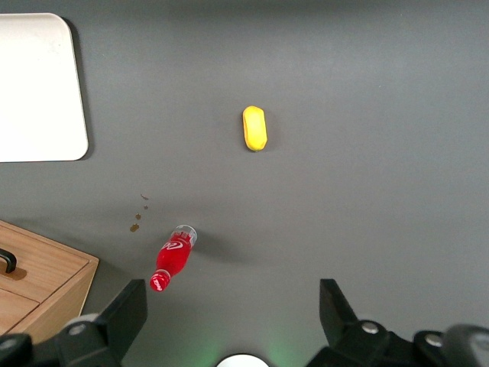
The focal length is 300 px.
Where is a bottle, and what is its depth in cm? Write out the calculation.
Position in the image: (173, 254)
Opposite edges: (160, 252), (184, 264)
Size in the image = √((184 − 160)² + (264 − 252)²) = 27 px
Real size ≈ 4.9 cm
Depth = focal length × real size / size in the image = 300 × 4.9 / 27 = 54.4 cm
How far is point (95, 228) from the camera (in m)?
0.635
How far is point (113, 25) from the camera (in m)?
0.540
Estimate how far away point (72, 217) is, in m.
0.629
